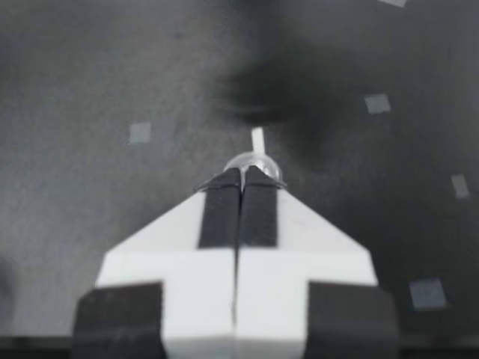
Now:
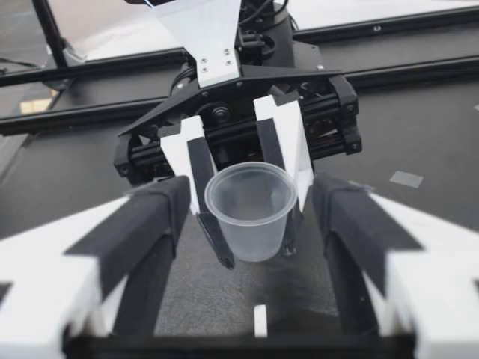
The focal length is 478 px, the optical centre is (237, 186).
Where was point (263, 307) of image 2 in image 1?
[260, 129]
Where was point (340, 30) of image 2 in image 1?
out of view
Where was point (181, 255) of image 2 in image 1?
[178, 83]
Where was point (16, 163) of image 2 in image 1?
out of view
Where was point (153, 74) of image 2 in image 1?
out of view
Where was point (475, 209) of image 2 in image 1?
[455, 26]
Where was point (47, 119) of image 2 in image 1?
out of view
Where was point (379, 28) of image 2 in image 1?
out of view
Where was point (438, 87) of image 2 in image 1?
out of view
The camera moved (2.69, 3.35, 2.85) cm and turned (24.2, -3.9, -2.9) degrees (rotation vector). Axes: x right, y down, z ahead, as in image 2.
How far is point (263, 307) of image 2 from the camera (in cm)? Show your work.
Match in image 1: (260, 129)
Lens distortion: small
With the camera's turn undone = (260, 129) rotated by (-24.2, 3.9, 2.9) degrees = (293, 338)
Shift in y = 338 - 307 = 31 px
Pixels from centre = 338 - 186 = 152 px
Depth = (focal length * move down - pixels from centre * move ahead) / shift = (478 * 3.35 - 152 * 2.85) / 31 = (1601.3 - 433.2) / 31 = 1168.1 / 31 = 37.7 cm
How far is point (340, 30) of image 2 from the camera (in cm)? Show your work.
Match in image 1: out of view, so can't triangulate
Depth ~ 77.6 cm
